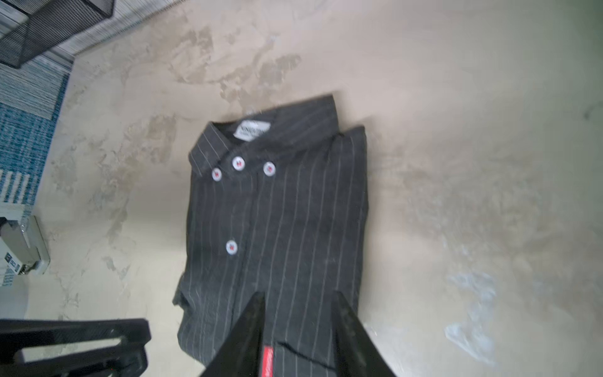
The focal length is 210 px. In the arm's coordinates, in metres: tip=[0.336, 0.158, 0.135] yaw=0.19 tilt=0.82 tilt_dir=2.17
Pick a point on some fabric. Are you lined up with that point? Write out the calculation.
Fabric: at (292, 216)
Spot straight below the gripper: (336, 281)
Gap right in the image ≈ -0.037 m
Gap up in the image ≈ 0.049 m
Image right, in the arm's axes = (cos(yaw), sin(yaw)) = (cos(0.19), sin(0.19)) = (0.982, 0.189)
Image up, in the arm's axes = (-sin(yaw), cos(yaw)) = (-0.189, 0.982)
Move = gap right * image right + gap up * image up = -0.037 * (0.982, 0.189) + 0.049 * (-0.189, 0.982) = (-0.046, 0.041) m
Target = tip + move = (0.336, 0.158) + (-0.046, 0.041) = (0.290, 0.199) m
Length of the move = sqrt((-0.046)^2 + 0.041^2) = 0.062 m
Lined up (within 0.02 m)? 0.062 >= 0.02, so no
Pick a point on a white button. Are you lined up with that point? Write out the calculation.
White button: at (231, 245)
Spot straight below the gripper: (336, 281)
Gap right in the image ≈ -0.099 m
Gap up in the image ≈ 0.026 m
Image right, in the arm's axes = (cos(yaw), sin(yaw)) = (cos(0.19), sin(0.19)) = (0.982, 0.189)
Image up, in the arm's axes = (-sin(yaw), cos(yaw)) = (-0.189, 0.982)
Move = gap right * image right + gap up * image up = -0.099 * (0.982, 0.189) + 0.026 * (-0.189, 0.982) = (-0.102, 0.007) m
Target = tip + move = (0.336, 0.158) + (-0.102, 0.007) = (0.234, 0.165) m
Length of the move = sqrt((-0.102)^2 + 0.007^2) = 0.102 m
Lined up (within 0.02 m)? 0.102 >= 0.02, so no
